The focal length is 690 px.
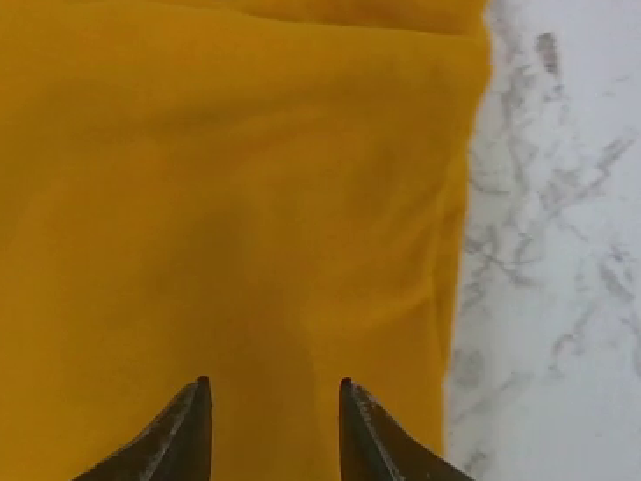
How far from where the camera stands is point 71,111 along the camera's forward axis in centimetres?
15.8

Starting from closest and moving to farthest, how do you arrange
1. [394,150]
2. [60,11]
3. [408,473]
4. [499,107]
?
[408,473] → [60,11] → [394,150] → [499,107]

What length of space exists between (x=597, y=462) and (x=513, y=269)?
0.070m

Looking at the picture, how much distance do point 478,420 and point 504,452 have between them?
0.045ft

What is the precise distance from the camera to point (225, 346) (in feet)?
0.567

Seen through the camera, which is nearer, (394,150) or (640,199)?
(394,150)

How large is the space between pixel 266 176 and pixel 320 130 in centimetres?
1.8

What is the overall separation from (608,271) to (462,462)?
0.262ft

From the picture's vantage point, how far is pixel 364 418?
4.67 inches

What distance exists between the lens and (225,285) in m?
0.175

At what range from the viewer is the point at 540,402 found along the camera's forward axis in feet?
0.726

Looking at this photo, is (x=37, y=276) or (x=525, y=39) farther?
(x=525, y=39)

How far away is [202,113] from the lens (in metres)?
0.168

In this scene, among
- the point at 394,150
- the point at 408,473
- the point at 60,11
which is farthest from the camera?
the point at 394,150

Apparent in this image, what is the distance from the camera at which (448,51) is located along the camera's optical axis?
17.9 cm

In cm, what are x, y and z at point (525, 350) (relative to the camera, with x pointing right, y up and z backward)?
(6.6, -3.6, -22.2)

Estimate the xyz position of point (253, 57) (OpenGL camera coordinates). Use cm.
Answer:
(-1.6, 4.4, -16.8)

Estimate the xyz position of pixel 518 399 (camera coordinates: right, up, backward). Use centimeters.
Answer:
(6.4, -5.1, -22.0)

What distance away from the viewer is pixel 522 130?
23.0 cm

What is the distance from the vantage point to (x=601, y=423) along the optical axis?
0.225 metres

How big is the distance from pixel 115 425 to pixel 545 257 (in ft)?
0.473

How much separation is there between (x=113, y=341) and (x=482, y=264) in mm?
118
